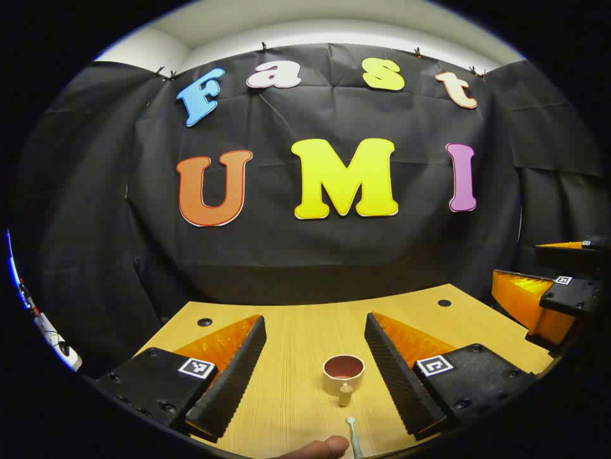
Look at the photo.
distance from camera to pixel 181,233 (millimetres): 607
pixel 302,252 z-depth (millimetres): 616
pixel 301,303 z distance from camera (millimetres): 620
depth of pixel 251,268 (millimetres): 613
